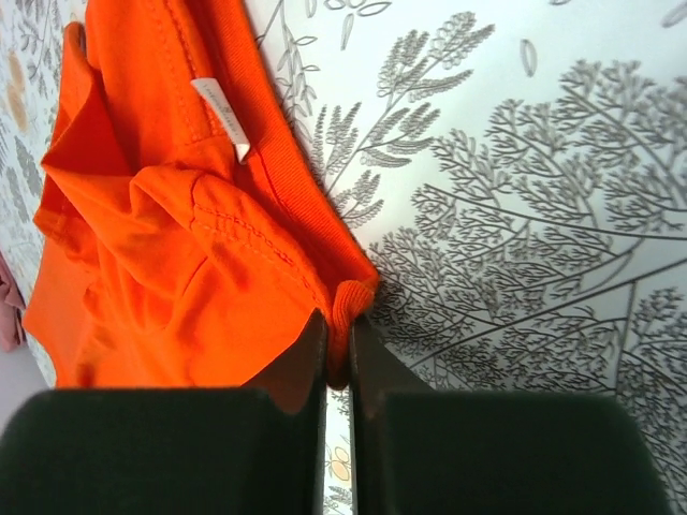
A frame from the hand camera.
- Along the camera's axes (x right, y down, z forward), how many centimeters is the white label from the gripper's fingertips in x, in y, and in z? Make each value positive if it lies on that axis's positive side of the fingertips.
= [-4.5, -7.9, -0.5]
